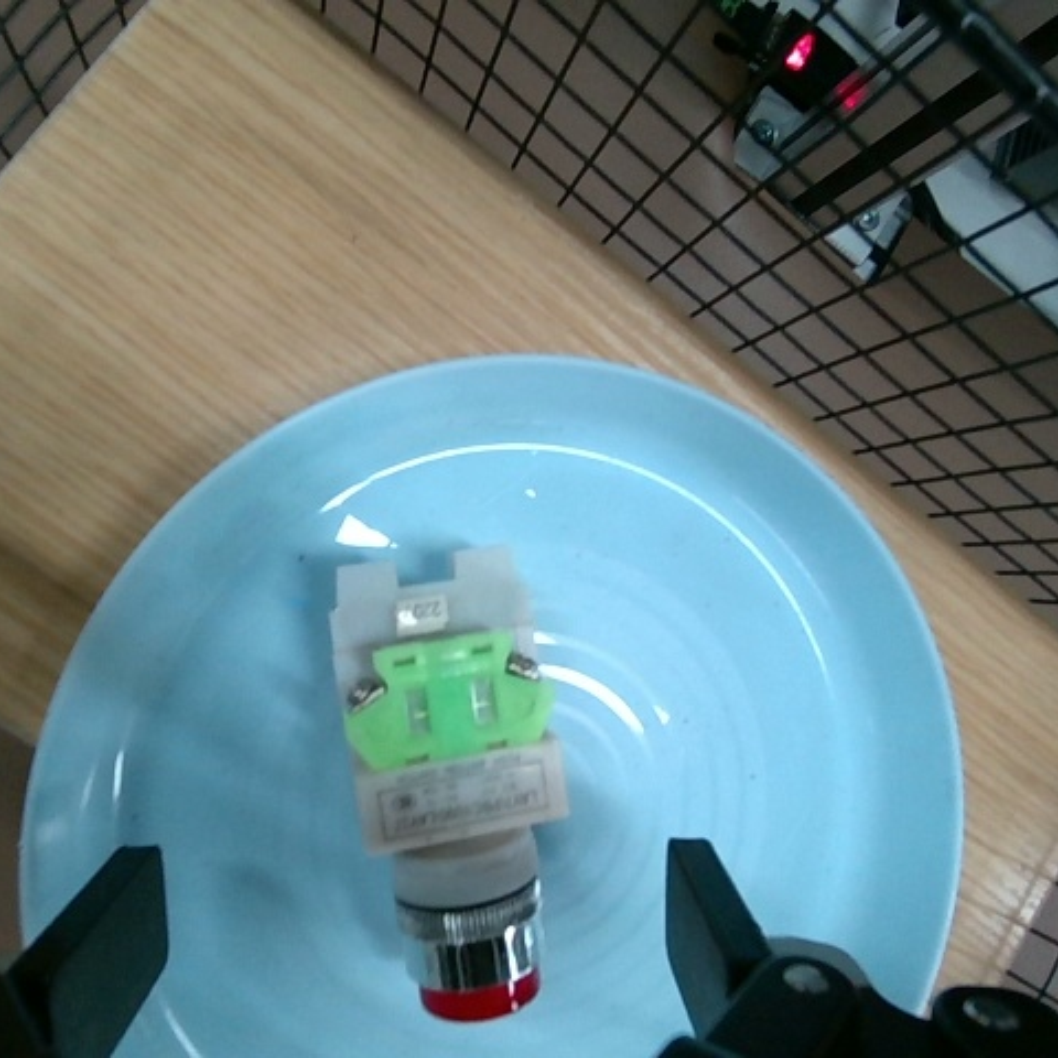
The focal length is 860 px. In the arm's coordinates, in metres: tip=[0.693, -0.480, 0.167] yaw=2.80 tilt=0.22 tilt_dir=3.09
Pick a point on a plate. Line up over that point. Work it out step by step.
Plate: pixel (739, 655)
Spot straight below the gripper: (420, 861)
Gap right in the picture ≈ 0.073 m
Gap up in the picture ≈ 0.034 m
Picture right, in the arm's axes = (cos(yaw), sin(yaw)) = (cos(2.80), sin(2.80)) = (-0.942, 0.335)
Picture up, in the arm's axes = (-sin(yaw), cos(yaw)) = (-0.335, -0.942)
Move = gap right × picture right + gap up × picture up = 0.073 × (-0.942, 0.335) + 0.034 × (-0.335, -0.942) = (-0.080, -0.008) m
Target = tip + move = (0.693, -0.480) + (-0.080, -0.008) = (0.613, -0.488) m
Length of the move = √((-0.080)² + (-0.008)²) = 0.080 m
Lined up already (within 0.02 m)? 0.080 ≥ 0.02, so no
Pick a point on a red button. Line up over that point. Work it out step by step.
Red button: pixel (479, 1003)
Spot straight below the gripper: (420, 861)
Gap right in the picture ≈ 0.007 m
Gap up in the picture ≈ -0.021 m
Picture right, in the arm's axes = (cos(yaw), sin(yaw)) = (cos(2.80), sin(2.80)) = (-0.942, 0.335)
Picture up, in the arm's axes = (-sin(yaw), cos(yaw)) = (-0.335, -0.942)
Move = gap right × picture right + gap up × picture up = 0.007 × (-0.942, 0.335) + (-0.021) × (-0.335, -0.942) = (0.000, 0.022) m
Target = tip + move = (0.693, -0.480) + (0.000, 0.022) = (0.693, -0.458) m
Length of the move = √(0.000² + 0.022²) = 0.022 m
Lined up already (within 0.02 m)? 0.022 ≥ 0.02, so no
